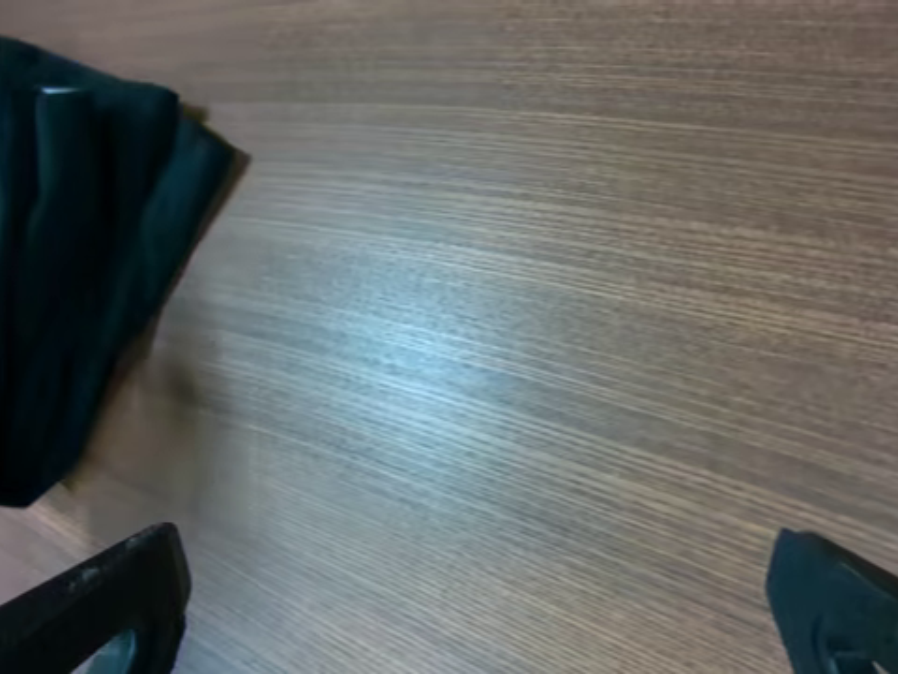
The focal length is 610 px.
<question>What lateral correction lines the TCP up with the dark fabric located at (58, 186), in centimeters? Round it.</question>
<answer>My estimate is 27 centimeters to the left.</answer>
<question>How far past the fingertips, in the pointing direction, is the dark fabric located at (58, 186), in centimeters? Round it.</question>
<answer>30 centimeters from the fingertips.</answer>
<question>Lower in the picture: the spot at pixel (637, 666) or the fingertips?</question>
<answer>In the picture, the spot at pixel (637, 666) appears lower than the fingertips.</answer>
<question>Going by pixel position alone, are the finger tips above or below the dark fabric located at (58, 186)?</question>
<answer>The finger tips appear below the dark fabric located at (58, 186) in the image.</answer>
